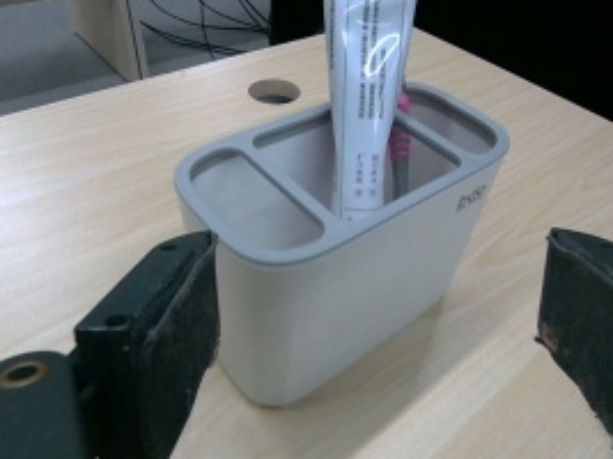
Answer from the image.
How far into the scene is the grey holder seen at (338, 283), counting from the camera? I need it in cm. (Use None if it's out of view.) I'd say 19.0 centimetres.
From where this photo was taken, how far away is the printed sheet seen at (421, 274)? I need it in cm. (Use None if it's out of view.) None
